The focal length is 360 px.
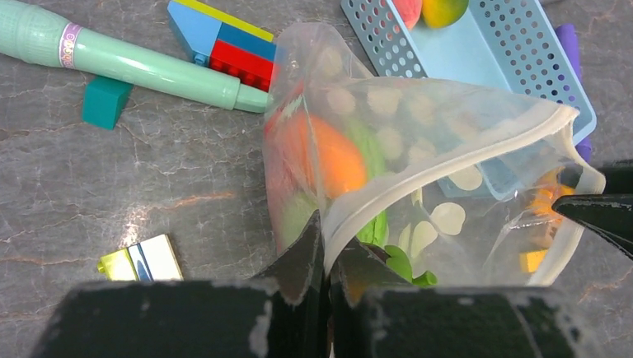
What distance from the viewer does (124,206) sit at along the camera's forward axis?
0.316 m

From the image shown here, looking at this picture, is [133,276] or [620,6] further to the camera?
[620,6]

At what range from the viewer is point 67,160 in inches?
12.08

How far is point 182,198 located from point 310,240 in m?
0.253

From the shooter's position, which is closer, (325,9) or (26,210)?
(26,210)

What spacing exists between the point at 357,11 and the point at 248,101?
163mm

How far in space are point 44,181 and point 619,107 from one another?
793 mm

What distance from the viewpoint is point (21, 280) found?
28.6 cm

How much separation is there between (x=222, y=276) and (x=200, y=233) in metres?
0.044

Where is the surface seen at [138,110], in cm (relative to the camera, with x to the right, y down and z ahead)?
(-16.2, -6.3, 33.0)

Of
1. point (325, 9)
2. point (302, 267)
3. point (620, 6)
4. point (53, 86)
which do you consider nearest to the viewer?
point (302, 267)

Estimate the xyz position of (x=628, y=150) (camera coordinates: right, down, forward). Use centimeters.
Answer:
(52.0, -4.8, 56.3)

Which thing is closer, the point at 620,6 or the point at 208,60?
the point at 208,60

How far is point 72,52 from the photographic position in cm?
28.8

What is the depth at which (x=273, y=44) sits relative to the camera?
34.8 cm

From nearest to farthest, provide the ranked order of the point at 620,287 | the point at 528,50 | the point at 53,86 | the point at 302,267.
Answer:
the point at 302,267
the point at 53,86
the point at 528,50
the point at 620,287

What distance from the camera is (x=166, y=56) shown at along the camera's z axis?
0.316 meters

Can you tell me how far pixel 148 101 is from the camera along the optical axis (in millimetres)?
333

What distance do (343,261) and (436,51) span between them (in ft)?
1.413

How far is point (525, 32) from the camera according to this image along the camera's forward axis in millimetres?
434

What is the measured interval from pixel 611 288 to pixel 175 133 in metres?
0.628

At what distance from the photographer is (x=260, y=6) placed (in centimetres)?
38.2

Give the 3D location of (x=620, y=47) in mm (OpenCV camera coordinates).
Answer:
(538, -234, 597)
